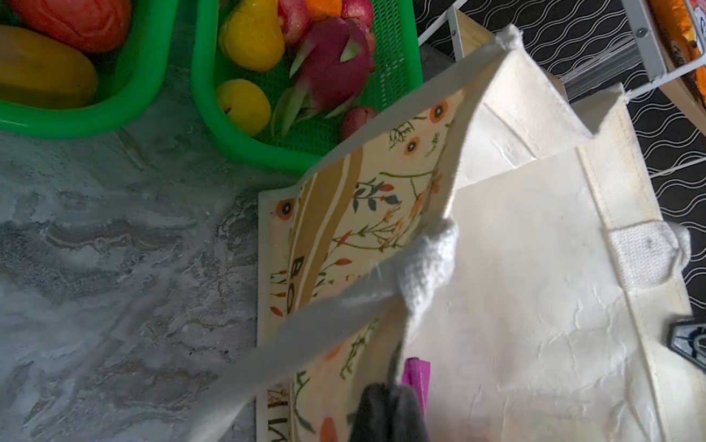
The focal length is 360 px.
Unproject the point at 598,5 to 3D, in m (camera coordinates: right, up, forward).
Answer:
(0.466, 0.382, 0.616)

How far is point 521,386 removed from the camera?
0.776ft

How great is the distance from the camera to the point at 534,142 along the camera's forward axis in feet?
0.57

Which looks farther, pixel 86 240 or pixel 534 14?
pixel 534 14

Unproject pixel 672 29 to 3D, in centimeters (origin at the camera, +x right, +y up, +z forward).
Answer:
(25.0, 14.0, 24.8)

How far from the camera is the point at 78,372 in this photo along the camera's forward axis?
29.5 cm

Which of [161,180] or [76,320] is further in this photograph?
[161,180]

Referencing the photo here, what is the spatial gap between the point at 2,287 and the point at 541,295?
37.3cm

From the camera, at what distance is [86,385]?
11.66 inches

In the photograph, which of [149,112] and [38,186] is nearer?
[38,186]

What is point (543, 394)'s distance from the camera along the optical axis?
0.23 meters

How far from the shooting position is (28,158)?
1.010ft

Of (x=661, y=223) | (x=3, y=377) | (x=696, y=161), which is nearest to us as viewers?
(x=661, y=223)

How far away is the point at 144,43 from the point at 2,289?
18.9 cm

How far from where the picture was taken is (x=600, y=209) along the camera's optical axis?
21.5cm

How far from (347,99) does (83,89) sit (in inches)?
9.43

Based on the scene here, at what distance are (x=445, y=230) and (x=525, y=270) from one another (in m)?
0.16

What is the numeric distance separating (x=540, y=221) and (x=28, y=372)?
14.33 inches

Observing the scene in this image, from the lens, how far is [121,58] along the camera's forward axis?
0.32 m

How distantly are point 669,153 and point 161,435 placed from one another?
0.90m

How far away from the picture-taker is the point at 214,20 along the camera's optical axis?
0.31m

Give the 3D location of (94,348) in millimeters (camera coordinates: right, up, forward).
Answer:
(-192, -89, 303)

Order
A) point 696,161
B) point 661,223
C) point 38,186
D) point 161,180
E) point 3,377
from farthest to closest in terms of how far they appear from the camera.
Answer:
1. point 696,161
2. point 161,180
3. point 38,186
4. point 3,377
5. point 661,223
